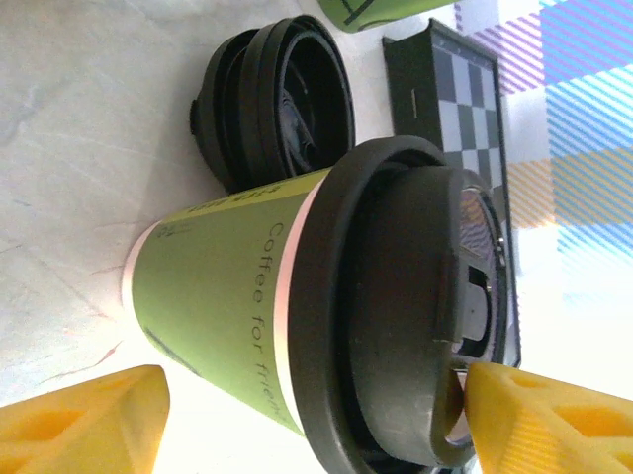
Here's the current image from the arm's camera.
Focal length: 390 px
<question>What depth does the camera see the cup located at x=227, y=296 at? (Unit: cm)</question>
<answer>9.2 centimetres</answer>
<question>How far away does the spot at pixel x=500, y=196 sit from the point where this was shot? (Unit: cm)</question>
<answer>41.9 centimetres</answer>
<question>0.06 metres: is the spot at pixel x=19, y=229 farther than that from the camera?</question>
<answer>Yes</answer>
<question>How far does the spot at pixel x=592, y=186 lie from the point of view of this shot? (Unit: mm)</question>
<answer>462 millimetres</answer>
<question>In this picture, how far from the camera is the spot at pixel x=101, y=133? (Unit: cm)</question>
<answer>14.6 centimetres</answer>
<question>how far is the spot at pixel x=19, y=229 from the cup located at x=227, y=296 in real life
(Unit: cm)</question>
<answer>8.5 centimetres</answer>
